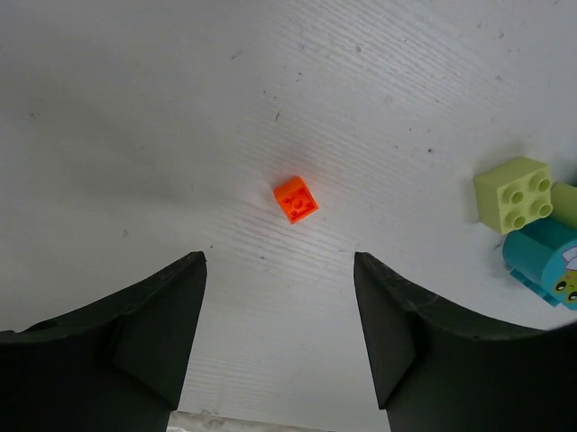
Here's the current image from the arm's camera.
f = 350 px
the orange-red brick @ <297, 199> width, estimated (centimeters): 1.6
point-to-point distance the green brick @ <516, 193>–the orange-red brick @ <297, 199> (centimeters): 11.9
